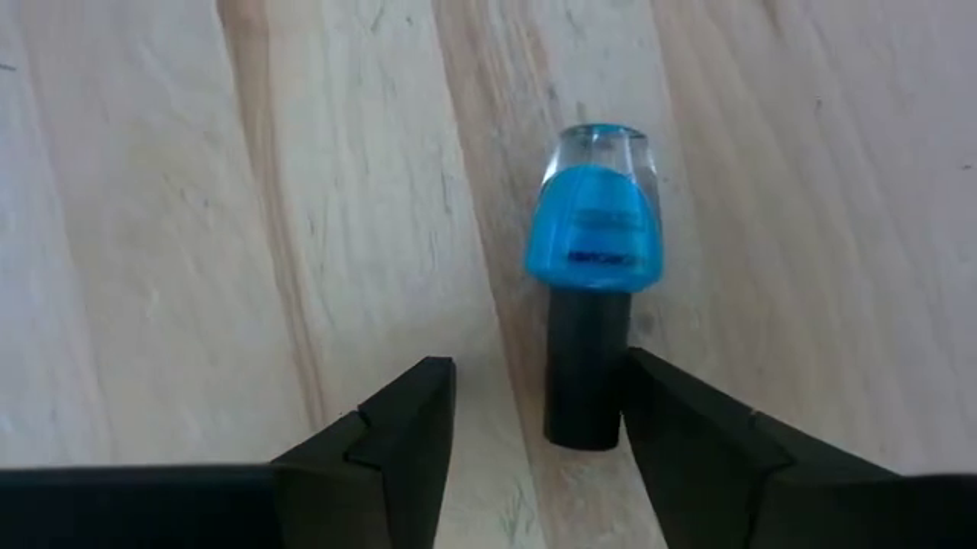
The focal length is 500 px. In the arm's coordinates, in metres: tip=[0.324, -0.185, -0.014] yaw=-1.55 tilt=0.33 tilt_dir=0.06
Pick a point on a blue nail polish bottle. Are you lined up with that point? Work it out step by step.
Blue nail polish bottle: pixel (596, 229)
Where the gripper would land: (538, 365)
Offset right in the picture ≈ 0.010 m
Offset up in the picture ≈ 0.029 m
Picture right, in the arm's axes = (cos(yaw), sin(yaw)) = (cos(-1.55), sin(-1.55)) = (0.021, -1.000)
Picture up, in the arm's axes = (-sin(yaw), cos(yaw)) = (1.000, 0.021)
Move = offset right × picture right + offset up × picture up = 0.010 × (0.021, -1.000) + 0.029 × (1.000, 0.021) = (0.029, -0.009) m
New position = tip + move = (0.324, -0.185) + (0.029, -0.009) = (0.353, -0.194) m
Length of the move = √(0.029² + (-0.009)²) = 0.030 m
Lined up (within 0.02 m)? 0.030 ≥ 0.02, so no
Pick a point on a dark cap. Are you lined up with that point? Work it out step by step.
Dark cap: pixel (588, 383)
Where the gripper would land: (538, 365)
Offset right in the picture ≈ 0.009 m
Offset up in the picture ≈ 0.000 m
Picture right, in the arm's axes = (cos(yaw), sin(yaw)) = (cos(-1.55), sin(-1.55)) = (0.021, -1.000)
Picture up, in the arm's axes = (-sin(yaw), cos(yaw)) = (1.000, 0.021)
Move = offset right × picture right + offset up × picture up = 0.009 × (0.021, -1.000) + 0.000 × (1.000, 0.021) = (0.000, -0.009) m
New position = tip + move = (0.324, -0.185) + (0.000, -0.009) = (0.324, -0.194) m
Length of the move = √(0.000² + (-0.009)²) = 0.009 m
Lined up (within 0.02 m)? 0.009 < 0.02, so yes
